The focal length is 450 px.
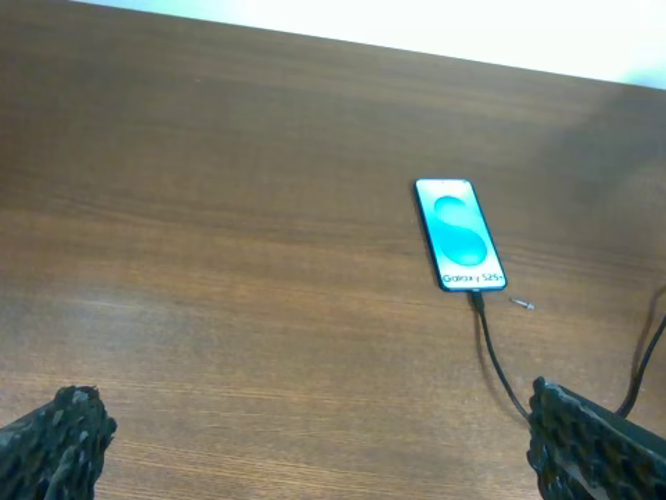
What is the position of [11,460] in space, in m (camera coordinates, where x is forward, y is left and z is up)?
(0.066, 0.049, -0.032)

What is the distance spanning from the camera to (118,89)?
23.28 inches

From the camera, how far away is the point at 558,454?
8.7cm

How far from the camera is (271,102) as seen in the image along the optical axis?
619 mm

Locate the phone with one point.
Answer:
(458, 235)

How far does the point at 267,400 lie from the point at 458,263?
0.819ft

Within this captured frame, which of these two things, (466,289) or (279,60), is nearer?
(466,289)

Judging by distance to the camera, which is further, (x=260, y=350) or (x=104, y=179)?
(x=104, y=179)

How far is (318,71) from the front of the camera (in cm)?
67.3

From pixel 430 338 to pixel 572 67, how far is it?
590mm

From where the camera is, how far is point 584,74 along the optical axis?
2.535 ft

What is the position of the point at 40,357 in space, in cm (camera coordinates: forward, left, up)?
(38.3, 25.4, -9.4)

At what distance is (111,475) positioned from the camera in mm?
342

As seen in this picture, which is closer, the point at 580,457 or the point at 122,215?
the point at 580,457

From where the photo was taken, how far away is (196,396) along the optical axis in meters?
0.39

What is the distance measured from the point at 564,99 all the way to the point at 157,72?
621 mm

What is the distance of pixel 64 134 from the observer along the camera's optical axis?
0.53 meters

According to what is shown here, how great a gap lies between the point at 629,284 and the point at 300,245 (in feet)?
1.25
